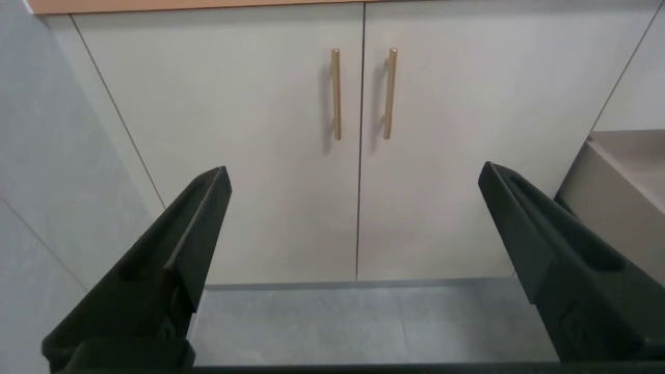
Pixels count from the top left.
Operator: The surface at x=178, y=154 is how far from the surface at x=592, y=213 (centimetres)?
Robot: 75.3cm
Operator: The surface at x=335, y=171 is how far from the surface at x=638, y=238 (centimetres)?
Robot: 49.5cm
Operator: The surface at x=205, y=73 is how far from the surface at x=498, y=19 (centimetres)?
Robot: 41.0cm
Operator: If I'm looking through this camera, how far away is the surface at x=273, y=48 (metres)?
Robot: 0.463m
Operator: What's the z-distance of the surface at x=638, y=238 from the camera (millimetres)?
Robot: 515mm
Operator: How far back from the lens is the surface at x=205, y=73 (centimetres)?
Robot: 48.6cm
